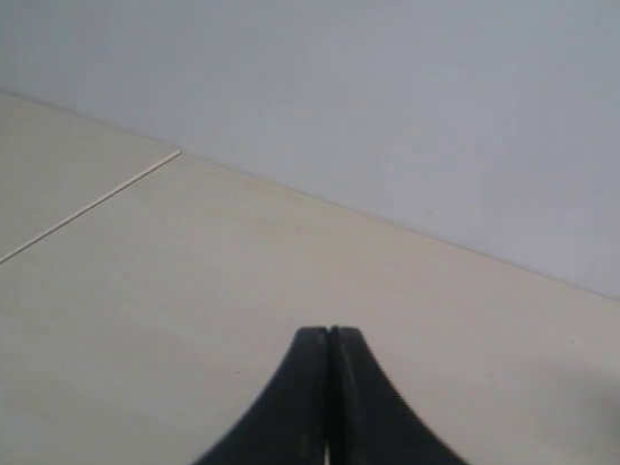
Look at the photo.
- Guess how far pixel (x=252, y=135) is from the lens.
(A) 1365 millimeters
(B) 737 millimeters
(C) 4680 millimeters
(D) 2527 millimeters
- B
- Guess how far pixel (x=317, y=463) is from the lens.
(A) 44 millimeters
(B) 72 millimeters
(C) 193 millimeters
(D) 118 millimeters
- B
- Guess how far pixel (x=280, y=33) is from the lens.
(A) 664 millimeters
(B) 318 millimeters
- A
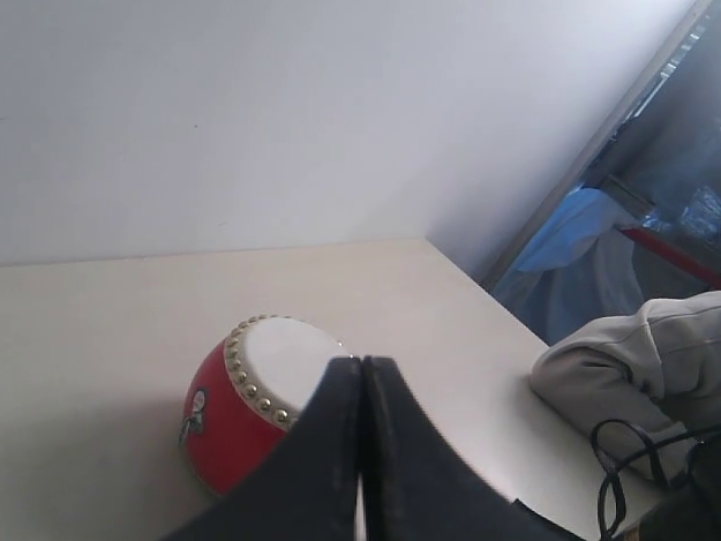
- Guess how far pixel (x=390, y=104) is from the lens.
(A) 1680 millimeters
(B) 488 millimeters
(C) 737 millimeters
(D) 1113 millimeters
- C
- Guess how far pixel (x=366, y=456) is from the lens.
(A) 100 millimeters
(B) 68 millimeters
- A
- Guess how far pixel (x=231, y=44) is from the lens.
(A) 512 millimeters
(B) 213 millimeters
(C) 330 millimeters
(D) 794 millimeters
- A
